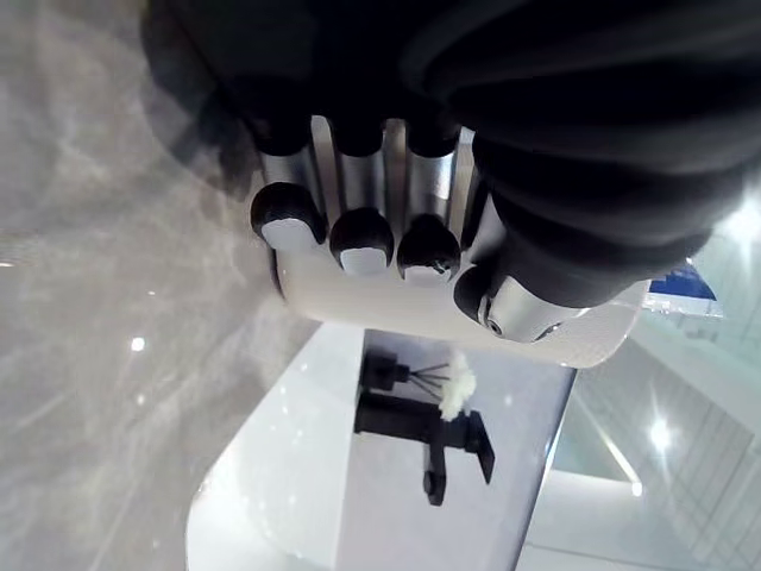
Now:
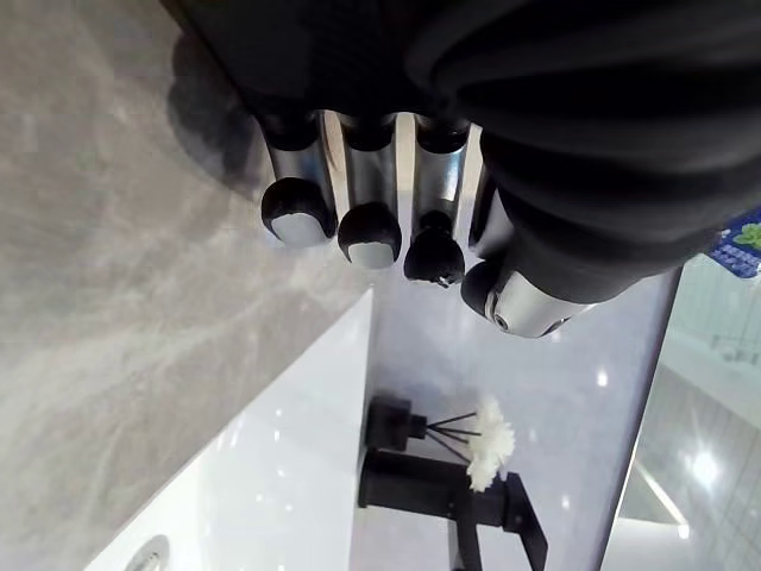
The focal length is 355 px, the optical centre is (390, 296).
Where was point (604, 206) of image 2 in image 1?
on the gripper
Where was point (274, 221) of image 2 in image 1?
moved
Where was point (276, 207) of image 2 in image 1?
moved
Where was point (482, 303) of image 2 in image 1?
on the gripper
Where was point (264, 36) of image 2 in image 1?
on the gripper
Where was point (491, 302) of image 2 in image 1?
on the gripper
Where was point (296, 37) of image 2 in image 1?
on the gripper
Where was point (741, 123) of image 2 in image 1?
on the gripper
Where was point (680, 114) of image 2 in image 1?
on the gripper
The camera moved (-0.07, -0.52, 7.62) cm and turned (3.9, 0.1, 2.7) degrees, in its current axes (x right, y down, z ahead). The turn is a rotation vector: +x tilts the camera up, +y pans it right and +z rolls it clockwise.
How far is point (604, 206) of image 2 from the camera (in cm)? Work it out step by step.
In image 1: it moves with the camera, so can't triangulate
Depth by eye ≈ 5.1 cm
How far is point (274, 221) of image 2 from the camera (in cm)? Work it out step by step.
In image 1: it moved, so can't triangulate
Depth by eye ≈ 9.4 cm
